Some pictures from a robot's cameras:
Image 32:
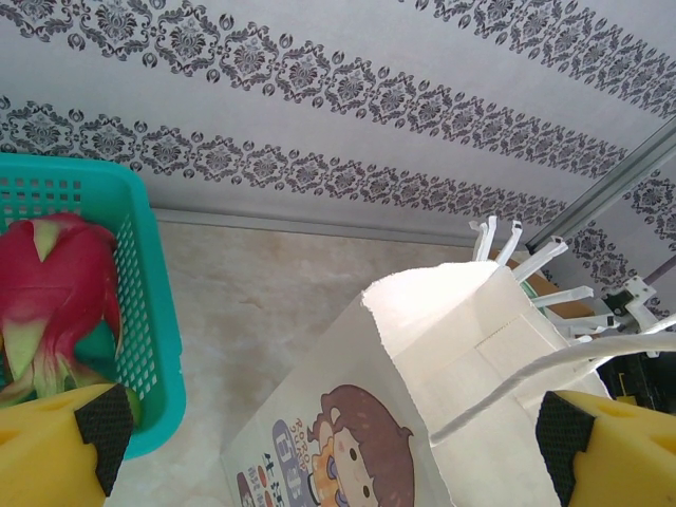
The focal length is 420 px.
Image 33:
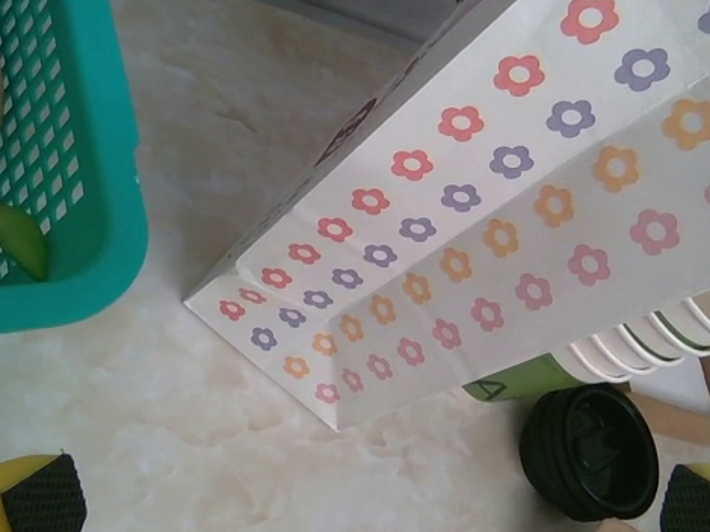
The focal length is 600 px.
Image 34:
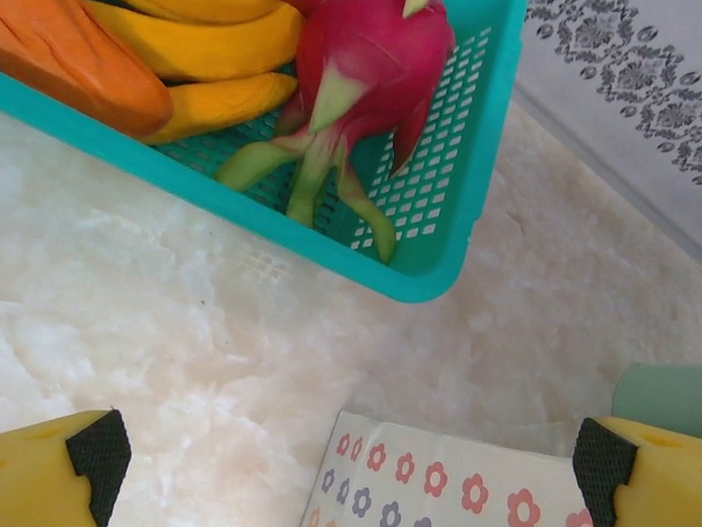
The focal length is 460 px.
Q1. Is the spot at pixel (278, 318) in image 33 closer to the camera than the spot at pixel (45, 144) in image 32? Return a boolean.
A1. true

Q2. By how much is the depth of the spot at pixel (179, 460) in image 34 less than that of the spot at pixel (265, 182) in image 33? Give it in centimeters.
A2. 12.0

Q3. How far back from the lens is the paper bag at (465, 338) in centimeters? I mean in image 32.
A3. 26.9

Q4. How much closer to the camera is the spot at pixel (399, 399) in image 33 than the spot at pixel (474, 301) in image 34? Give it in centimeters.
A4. 8.7

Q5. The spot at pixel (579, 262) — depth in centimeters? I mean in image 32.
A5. 82.3

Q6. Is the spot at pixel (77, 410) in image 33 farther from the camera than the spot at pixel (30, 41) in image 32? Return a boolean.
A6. false

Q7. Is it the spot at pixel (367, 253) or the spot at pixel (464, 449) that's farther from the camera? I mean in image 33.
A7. spot at pixel (464, 449)

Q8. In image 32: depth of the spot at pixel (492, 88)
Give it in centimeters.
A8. 52.9

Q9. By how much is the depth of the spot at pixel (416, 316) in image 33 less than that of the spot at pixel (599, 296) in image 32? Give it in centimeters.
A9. 53.3

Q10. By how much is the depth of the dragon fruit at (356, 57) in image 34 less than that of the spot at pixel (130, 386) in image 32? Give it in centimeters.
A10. 7.8

